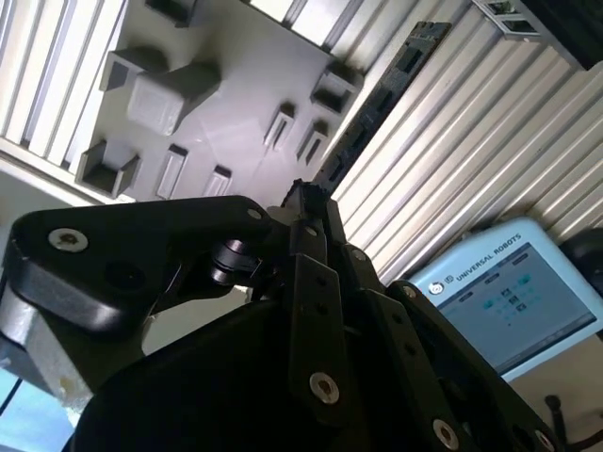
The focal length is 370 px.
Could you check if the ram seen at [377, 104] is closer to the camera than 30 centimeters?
Yes.
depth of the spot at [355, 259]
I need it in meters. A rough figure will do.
~0.12 meters.
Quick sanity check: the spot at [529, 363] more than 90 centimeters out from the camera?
No.
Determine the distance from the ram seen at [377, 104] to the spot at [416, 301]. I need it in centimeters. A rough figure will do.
~8 centimeters.
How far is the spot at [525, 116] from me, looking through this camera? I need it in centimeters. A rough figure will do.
~36 centimeters.
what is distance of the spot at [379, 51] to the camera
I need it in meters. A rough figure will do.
~0.33 meters.
